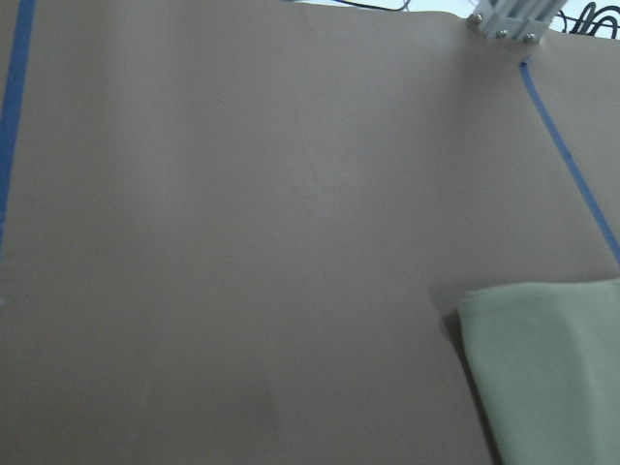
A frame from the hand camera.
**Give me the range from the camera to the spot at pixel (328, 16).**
about 37.8 centimetres

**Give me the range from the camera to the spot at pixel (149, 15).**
about 32.4 centimetres

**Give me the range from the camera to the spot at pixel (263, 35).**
about 34.6 centimetres

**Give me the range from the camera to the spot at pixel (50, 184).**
about 24.4 centimetres

